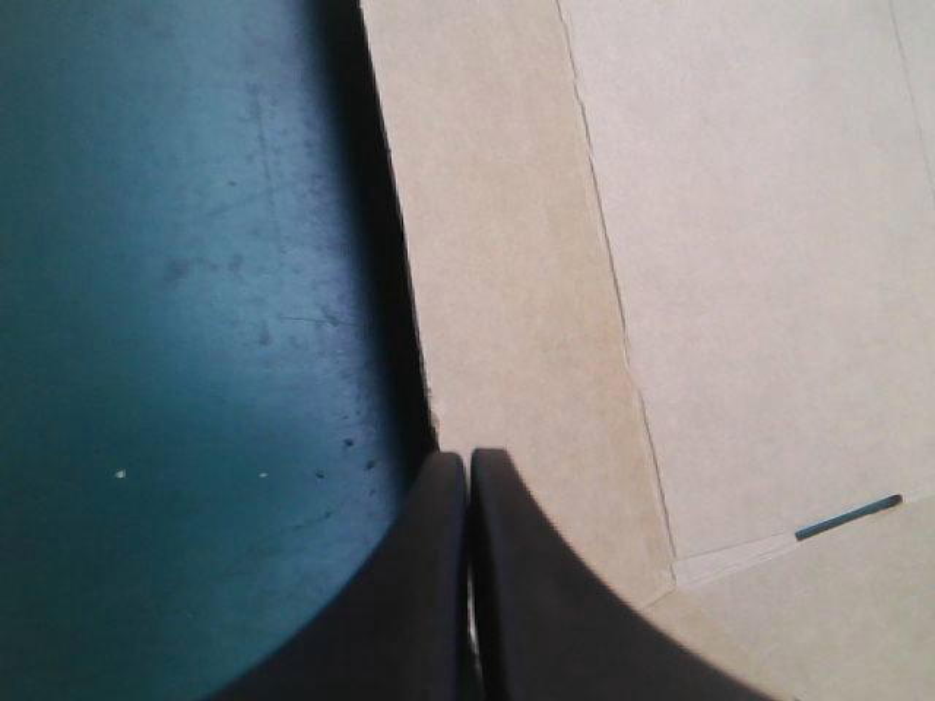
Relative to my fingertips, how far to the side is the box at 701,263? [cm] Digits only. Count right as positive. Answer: 9.9
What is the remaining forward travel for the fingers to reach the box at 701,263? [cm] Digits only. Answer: 18.5
